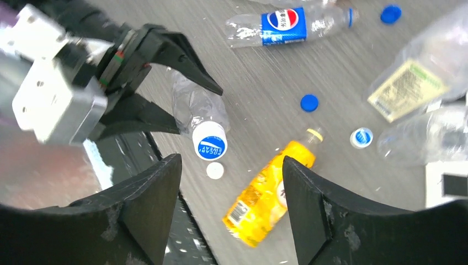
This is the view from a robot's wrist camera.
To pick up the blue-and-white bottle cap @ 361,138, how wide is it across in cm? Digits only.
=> 3.6
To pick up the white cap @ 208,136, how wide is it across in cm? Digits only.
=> 2.9
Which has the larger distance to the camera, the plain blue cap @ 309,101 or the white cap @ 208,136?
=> plain blue cap
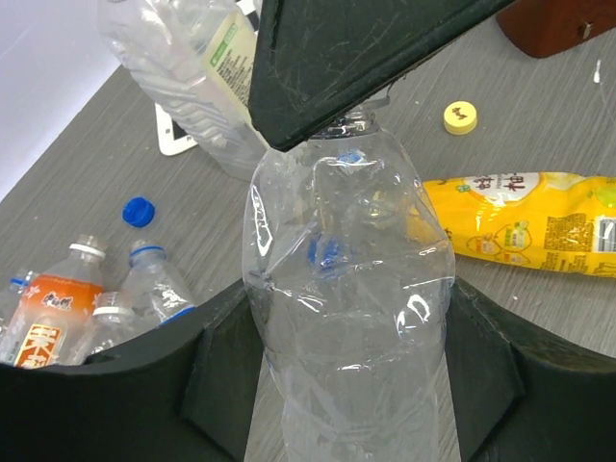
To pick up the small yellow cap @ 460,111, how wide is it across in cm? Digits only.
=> 2.9
